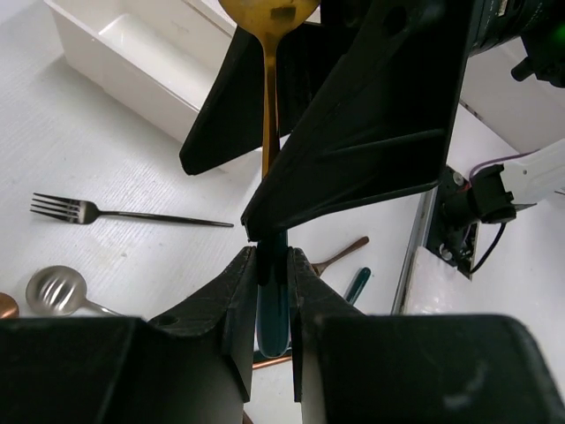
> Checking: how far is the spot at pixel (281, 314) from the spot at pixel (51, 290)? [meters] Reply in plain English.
The vector from the spot at pixel (281, 314) to the spot at pixel (51, 290) has a length of 0.280 meters.
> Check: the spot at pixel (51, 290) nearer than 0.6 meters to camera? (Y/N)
Y
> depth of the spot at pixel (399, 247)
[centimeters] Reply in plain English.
Measured from the camera, the spot at pixel (399, 247) is 56.8 centimeters away.
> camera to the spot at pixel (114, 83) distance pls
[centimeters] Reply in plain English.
The range from the camera to the spot at pixel (114, 83) is 40.1 centimeters.
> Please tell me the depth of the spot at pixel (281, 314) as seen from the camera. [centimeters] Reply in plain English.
The spot at pixel (281, 314) lies at roughly 15.5 centimeters from the camera.
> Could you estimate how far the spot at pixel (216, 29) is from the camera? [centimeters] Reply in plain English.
From where the picture was taken, the spot at pixel (216, 29) is about 44.1 centimeters away.
